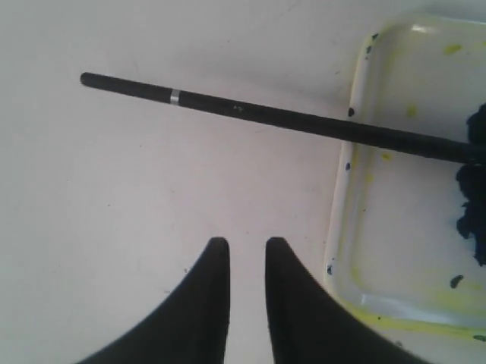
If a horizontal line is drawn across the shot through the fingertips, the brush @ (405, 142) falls above it.
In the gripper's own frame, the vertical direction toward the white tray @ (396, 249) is down.
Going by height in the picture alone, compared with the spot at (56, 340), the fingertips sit higher.
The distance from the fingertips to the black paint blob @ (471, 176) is 19.2 cm.
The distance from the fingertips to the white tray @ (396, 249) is 16.0 cm.
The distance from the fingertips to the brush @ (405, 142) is 15.2 cm.
